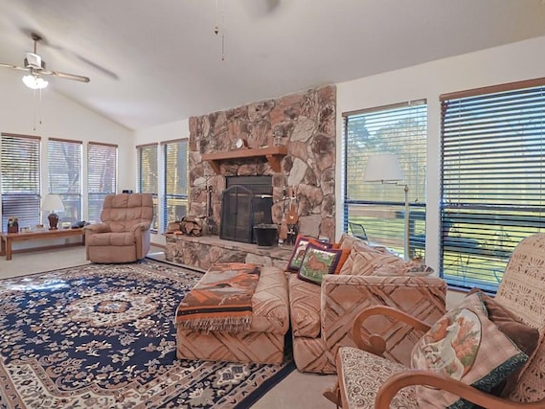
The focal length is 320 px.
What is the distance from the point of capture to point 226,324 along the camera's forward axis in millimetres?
2157

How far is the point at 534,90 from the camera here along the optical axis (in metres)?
2.85

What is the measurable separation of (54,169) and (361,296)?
6415 millimetres

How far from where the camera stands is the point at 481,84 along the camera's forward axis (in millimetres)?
3055

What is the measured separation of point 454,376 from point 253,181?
4008 mm

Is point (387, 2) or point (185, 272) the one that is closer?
point (387, 2)

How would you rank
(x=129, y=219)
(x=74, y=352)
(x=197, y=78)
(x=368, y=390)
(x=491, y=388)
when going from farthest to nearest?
(x=129, y=219) > (x=197, y=78) > (x=74, y=352) > (x=368, y=390) > (x=491, y=388)

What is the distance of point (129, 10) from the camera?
3.33 meters

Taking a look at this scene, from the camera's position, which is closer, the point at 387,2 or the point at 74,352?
the point at 74,352

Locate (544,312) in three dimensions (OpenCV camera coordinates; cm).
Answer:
(98, 39, 121)

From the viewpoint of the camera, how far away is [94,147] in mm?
6628

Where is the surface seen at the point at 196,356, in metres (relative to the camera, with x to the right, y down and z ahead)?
(-0.53, 1.06, 2.24)

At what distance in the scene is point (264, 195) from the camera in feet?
15.4

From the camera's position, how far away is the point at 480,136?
3099 mm

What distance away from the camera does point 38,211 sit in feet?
19.5

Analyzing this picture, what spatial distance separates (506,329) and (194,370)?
1.78 m

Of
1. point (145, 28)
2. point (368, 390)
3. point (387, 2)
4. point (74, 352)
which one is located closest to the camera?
point (368, 390)

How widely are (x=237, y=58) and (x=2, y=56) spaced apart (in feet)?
14.2

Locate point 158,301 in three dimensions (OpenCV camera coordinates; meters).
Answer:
(-1.21, 1.02, 3.36)

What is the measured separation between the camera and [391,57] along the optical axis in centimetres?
337

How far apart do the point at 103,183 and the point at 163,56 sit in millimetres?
3843

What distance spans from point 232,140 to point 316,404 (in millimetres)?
4041

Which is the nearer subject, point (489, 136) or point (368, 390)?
point (368, 390)
